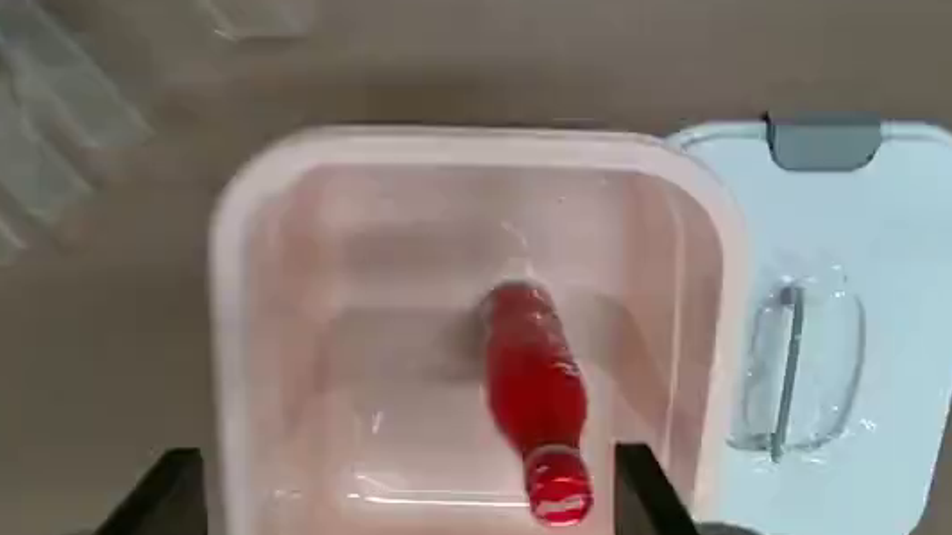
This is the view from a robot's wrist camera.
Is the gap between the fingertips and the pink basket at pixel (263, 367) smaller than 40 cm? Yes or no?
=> yes
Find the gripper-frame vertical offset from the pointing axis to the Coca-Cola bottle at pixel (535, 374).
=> 5.4 cm down
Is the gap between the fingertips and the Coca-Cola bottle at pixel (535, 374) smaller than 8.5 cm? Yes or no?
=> no
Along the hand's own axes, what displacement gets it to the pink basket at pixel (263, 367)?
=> 8.6 cm left / 4.7 cm down / 18.4 cm forward
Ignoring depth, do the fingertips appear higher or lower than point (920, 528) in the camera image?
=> higher
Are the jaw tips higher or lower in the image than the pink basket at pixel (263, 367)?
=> lower
